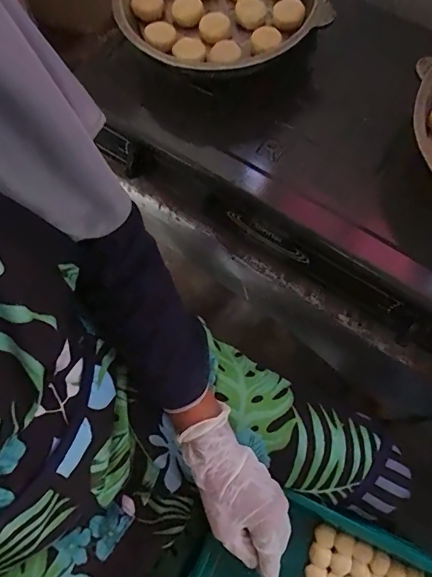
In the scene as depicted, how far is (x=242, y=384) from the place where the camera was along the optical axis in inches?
17.59

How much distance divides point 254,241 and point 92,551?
39.3 centimetres

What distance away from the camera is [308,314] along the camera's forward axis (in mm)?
601

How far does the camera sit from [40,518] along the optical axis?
336mm

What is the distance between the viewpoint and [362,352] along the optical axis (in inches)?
22.72

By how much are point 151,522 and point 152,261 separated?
0.869ft

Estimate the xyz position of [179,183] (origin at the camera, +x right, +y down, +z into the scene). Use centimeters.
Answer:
(-4.8, -14.2, 58.5)

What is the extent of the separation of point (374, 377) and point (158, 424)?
0.349 m

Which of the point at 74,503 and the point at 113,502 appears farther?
the point at 113,502

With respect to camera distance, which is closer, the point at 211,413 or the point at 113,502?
the point at 211,413

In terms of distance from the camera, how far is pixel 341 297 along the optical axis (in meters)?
0.536

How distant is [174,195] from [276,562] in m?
0.463

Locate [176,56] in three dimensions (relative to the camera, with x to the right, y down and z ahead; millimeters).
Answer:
(-46, -274, 513)

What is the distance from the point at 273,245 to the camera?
21.46 inches

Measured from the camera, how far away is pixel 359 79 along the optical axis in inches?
30.88

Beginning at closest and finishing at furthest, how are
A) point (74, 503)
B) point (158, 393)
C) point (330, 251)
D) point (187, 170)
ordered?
point (74, 503), point (158, 393), point (330, 251), point (187, 170)

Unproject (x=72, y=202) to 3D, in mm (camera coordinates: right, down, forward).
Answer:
(-85, -52, 264)

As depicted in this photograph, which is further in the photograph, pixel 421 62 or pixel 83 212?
pixel 421 62

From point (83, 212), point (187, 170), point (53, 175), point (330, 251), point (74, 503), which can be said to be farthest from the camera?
point (187, 170)

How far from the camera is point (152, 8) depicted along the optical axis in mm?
564

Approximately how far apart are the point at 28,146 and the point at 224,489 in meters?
0.317

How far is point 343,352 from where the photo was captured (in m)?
0.617

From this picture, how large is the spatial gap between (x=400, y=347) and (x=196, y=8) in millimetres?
504
